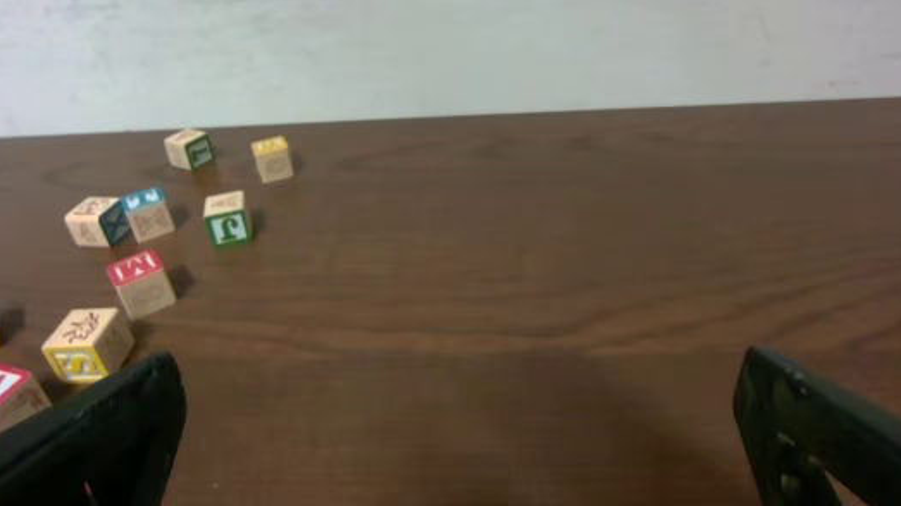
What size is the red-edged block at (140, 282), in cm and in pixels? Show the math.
True size ~ 3.9 cm
Edge pixels: (131, 258), (152, 313)
Size in pixels = sqrt((152 - 131)**2 + (313 - 258)**2) = 59 px
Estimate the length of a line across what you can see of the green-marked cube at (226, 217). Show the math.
True size ~ 3.8 cm
Edge pixels: (221, 195), (233, 243)
Size in pixels = sqrt((233 - 221)**2 + (243 - 195)**2) = 49 px
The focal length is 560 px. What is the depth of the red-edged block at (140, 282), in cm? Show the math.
Distance from the camera = focal length * true size / size in pixels = 560 * 3.9 / 59 = 37.0 cm
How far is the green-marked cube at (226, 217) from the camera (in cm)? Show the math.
Distance from the camera = focal length * true size / size in pixels = 560 * 3.8 / 49 = 43.4 cm
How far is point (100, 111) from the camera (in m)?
0.63
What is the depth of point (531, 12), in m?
0.56
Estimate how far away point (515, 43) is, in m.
0.57
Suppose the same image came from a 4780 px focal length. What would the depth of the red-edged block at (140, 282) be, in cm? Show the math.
Distance from the camera = focal length * true size / size in pixels = 4780 * 3.9 / 59 = 316.0 cm
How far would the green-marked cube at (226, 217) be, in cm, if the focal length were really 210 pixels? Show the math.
Distance from the camera = focal length * true size / size in pixels = 210 * 3.8 / 49 = 16.3 cm
